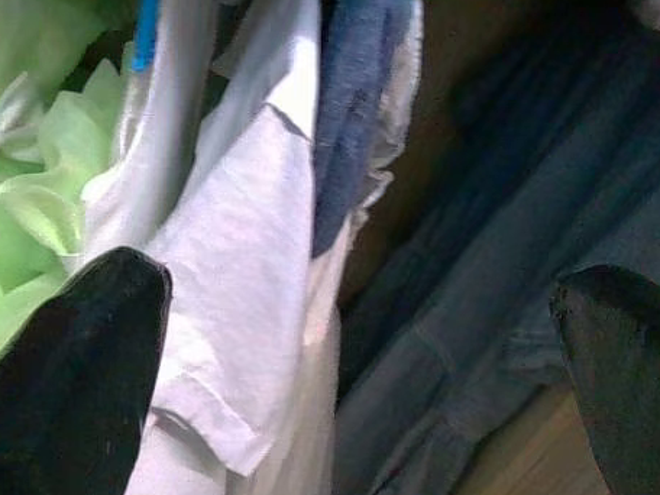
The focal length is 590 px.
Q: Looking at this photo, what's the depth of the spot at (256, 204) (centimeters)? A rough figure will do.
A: ~24 cm
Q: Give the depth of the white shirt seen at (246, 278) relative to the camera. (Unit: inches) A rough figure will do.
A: ~10 in
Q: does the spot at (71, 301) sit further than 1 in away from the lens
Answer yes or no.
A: yes
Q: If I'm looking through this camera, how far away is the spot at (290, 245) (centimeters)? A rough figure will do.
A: ~25 cm
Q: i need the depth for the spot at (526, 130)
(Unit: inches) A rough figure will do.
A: ~17 in
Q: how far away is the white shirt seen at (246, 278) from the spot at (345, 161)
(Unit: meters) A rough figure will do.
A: ~0.07 m
